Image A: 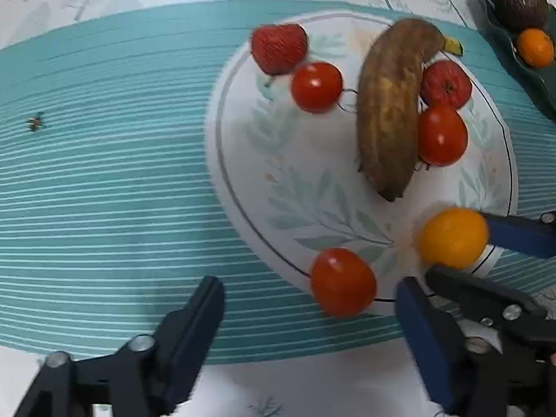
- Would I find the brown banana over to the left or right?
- Right
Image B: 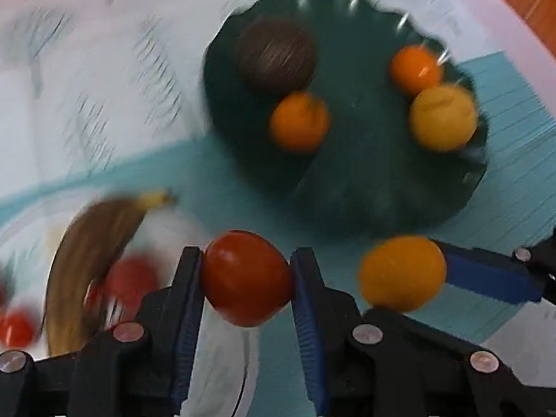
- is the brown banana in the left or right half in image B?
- Left
